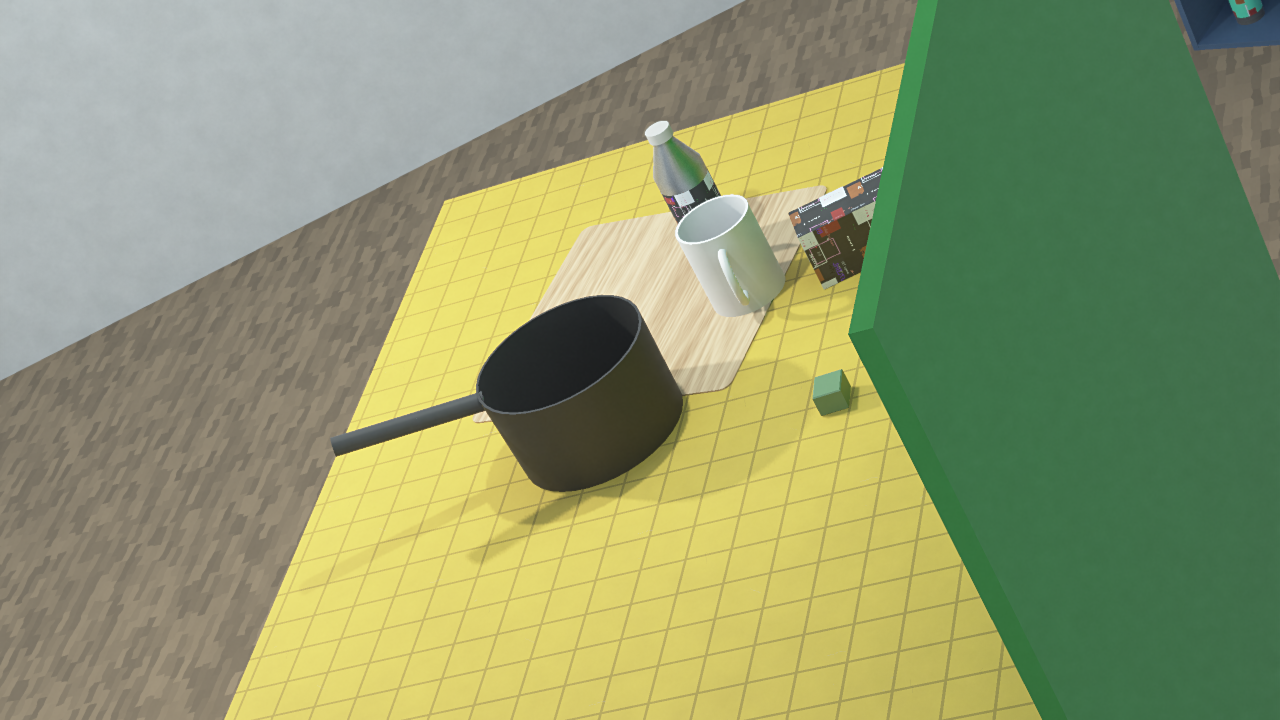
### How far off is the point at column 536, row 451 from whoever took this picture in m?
2.94 meters

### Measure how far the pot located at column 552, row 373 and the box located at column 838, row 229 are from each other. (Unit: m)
0.36 meters

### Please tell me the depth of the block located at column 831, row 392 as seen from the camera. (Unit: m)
2.85 meters

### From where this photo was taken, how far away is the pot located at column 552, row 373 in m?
3.09 meters

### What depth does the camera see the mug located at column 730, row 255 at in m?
3.05 meters

